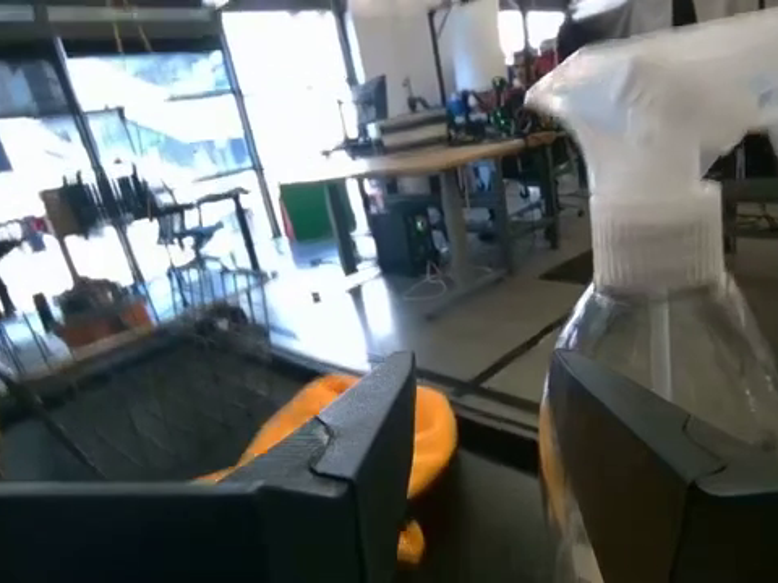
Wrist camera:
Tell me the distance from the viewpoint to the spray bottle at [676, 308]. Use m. It's roughly 0.135 meters from the lens.
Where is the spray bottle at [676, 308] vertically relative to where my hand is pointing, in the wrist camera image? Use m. Around 0.004 meters up, I think.
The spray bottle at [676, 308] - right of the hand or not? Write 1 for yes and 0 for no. 1
